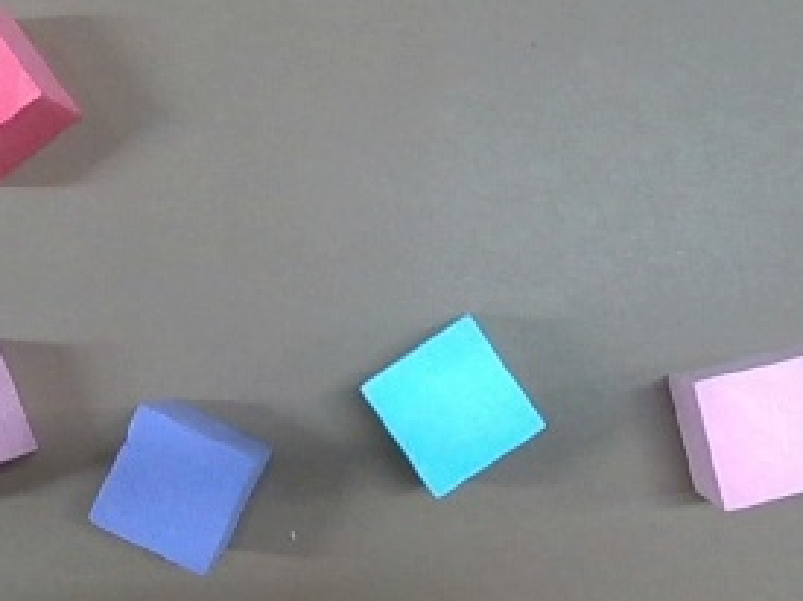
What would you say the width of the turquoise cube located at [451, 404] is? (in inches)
roughly 2.3 inches
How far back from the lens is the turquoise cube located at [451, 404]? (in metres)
roughly 0.498 metres
